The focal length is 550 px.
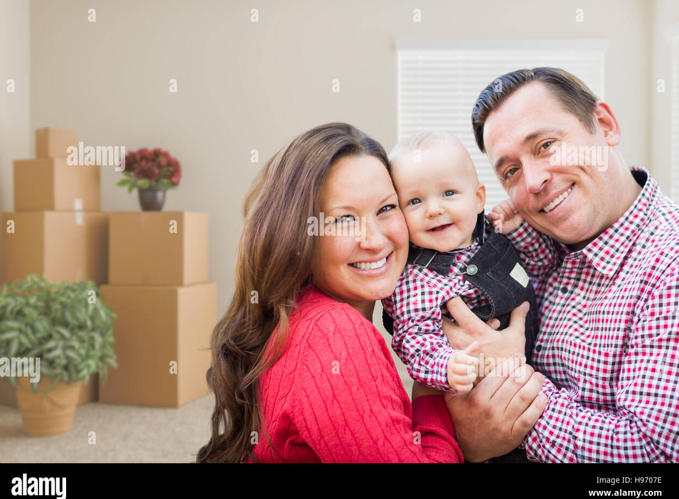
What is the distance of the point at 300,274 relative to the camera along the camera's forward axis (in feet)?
3.61

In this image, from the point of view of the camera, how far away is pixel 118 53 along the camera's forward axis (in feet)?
15.0

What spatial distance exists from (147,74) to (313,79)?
1391 mm

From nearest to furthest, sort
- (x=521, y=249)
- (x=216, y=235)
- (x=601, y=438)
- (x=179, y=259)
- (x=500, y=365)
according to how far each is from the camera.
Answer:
(x=601, y=438)
(x=500, y=365)
(x=521, y=249)
(x=179, y=259)
(x=216, y=235)

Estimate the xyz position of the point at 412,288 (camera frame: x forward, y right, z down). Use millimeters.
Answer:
(1254, 168, 90)

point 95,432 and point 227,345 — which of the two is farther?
point 95,432

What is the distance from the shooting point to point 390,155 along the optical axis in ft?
4.44

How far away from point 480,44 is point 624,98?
1.24m

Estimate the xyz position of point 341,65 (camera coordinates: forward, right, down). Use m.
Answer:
(4.52, 0.02, -1.52)

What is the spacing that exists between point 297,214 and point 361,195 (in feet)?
0.47

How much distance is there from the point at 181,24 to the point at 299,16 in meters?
0.99

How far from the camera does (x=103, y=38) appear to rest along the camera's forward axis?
15.0ft

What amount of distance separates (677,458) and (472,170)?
2.40 ft

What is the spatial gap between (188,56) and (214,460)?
160 inches

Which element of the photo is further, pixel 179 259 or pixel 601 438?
pixel 179 259

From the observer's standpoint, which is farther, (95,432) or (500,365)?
(95,432)

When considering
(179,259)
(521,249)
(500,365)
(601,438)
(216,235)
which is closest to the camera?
(601,438)

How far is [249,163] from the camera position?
4574 mm

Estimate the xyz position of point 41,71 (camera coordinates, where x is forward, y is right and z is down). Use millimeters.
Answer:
(4635, -2532, -1510)

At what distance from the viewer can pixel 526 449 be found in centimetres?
114

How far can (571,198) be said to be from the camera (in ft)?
4.02

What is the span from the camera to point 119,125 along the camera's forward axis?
4589 millimetres

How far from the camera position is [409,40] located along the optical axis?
175 inches
